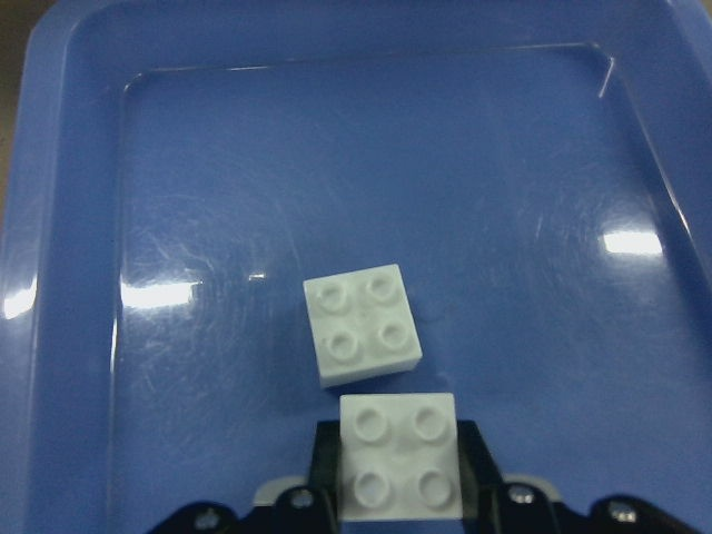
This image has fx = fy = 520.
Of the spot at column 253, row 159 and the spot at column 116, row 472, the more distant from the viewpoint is the spot at column 253, row 159.
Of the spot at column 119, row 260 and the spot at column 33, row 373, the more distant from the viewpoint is the spot at column 119, row 260.
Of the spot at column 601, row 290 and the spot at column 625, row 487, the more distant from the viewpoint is the spot at column 601, row 290.
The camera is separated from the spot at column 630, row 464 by 16.9 centimeters.
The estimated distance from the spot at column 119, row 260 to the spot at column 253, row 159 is 6.3 centimeters.
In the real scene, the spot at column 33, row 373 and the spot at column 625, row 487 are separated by 18.3 centimeters, point to point.
